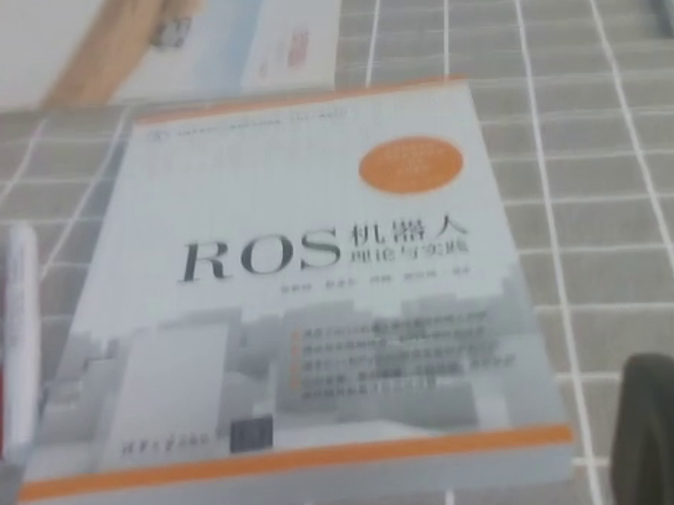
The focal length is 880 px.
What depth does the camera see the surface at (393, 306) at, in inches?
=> 13.7 inches.
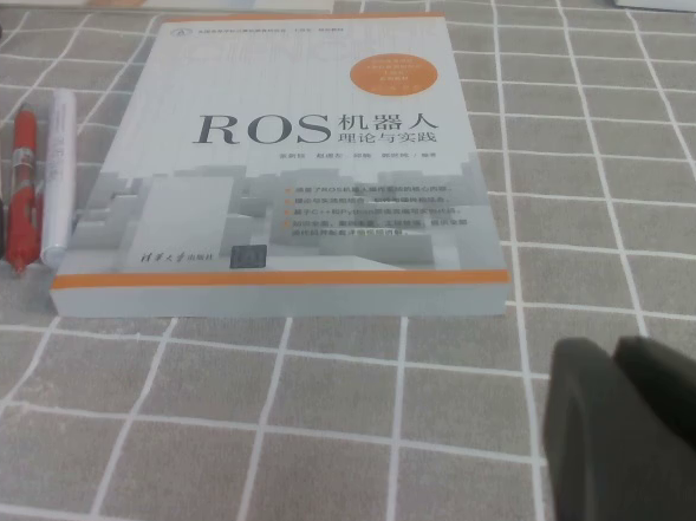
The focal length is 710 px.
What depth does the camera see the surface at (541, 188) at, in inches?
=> 14.4 inches.
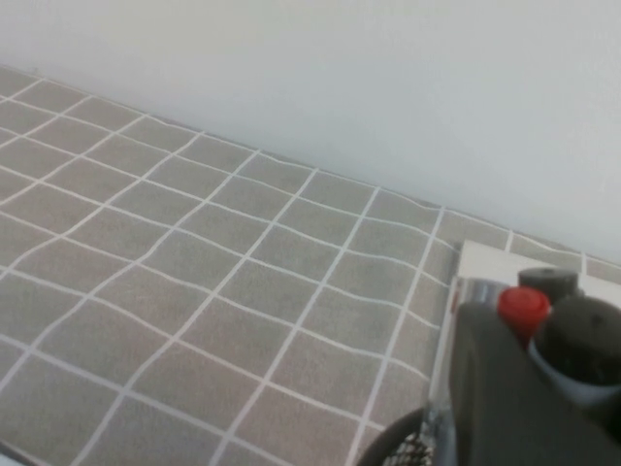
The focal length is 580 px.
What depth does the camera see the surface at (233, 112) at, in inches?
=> 18.0 inches.
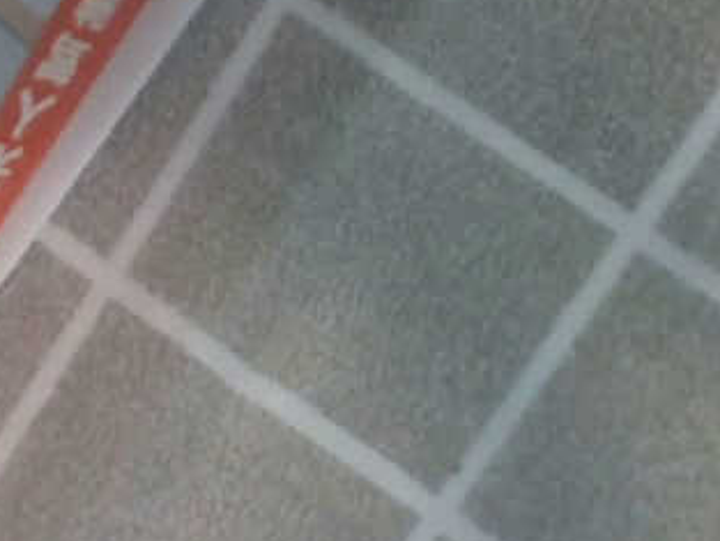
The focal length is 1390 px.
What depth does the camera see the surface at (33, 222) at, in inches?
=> 6.5 inches.
